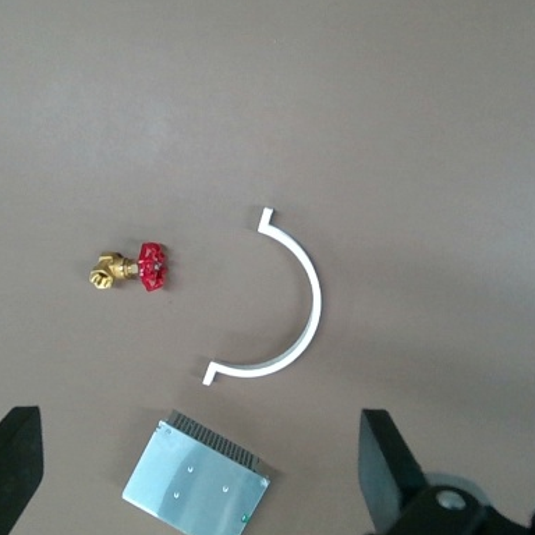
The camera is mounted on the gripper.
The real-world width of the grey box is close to 131 mm.
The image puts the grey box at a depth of 565 mm.
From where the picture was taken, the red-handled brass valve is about 574 mm away.
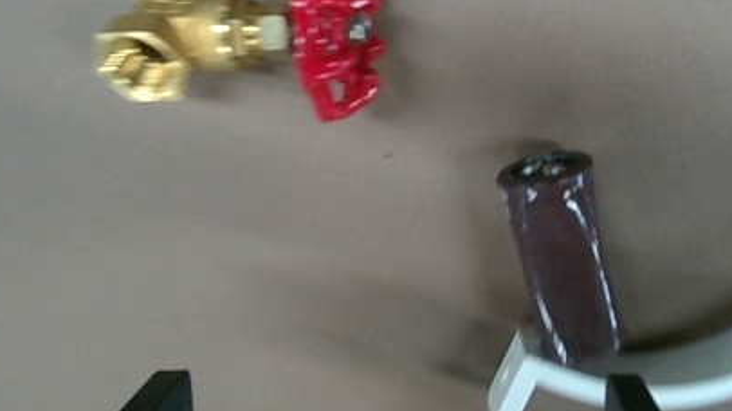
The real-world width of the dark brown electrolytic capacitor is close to 24 mm.
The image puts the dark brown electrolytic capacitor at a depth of 213 mm.
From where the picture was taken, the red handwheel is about 181 mm away.
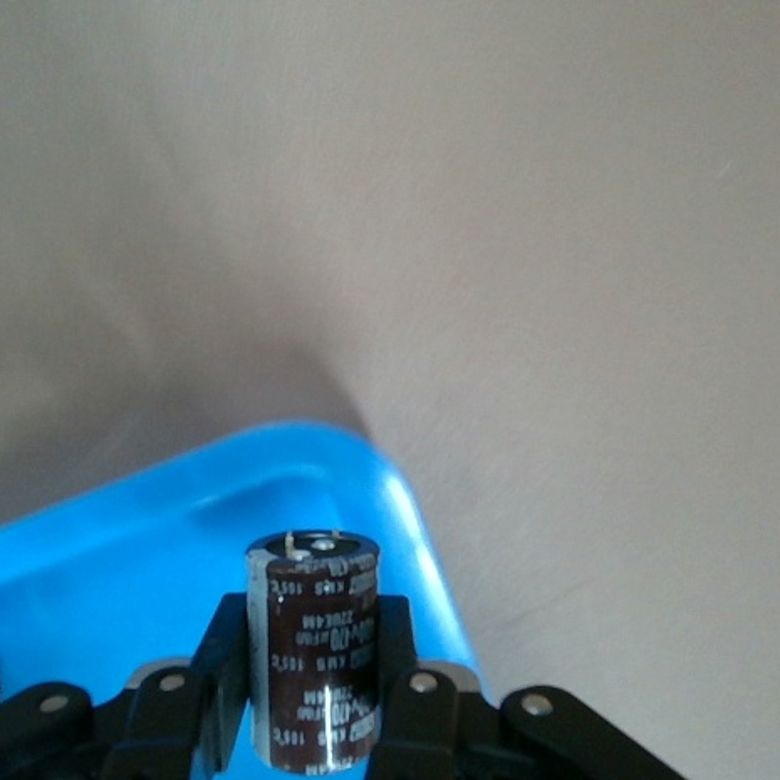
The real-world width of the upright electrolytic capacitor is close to 27 mm.
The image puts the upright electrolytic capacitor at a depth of 131 mm.
